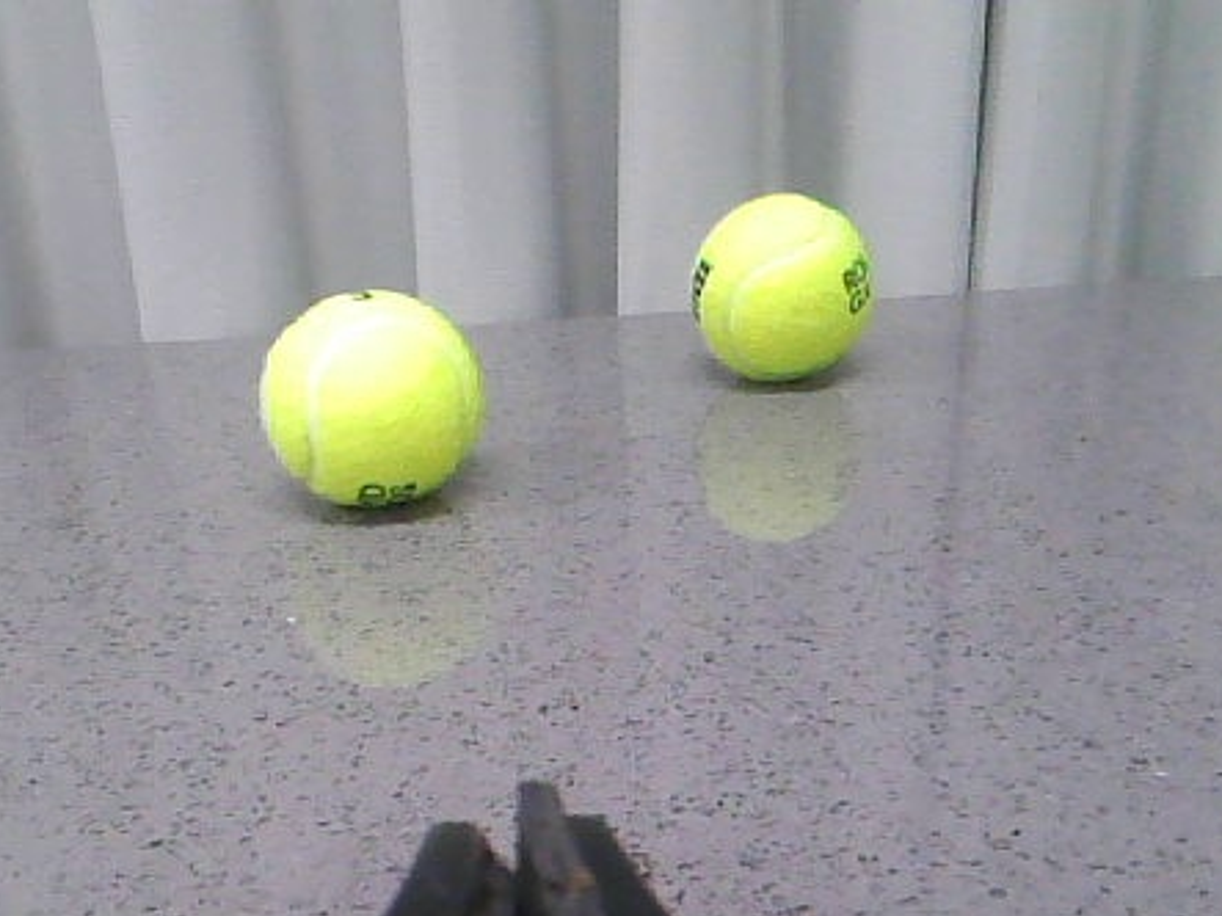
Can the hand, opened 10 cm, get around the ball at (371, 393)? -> yes
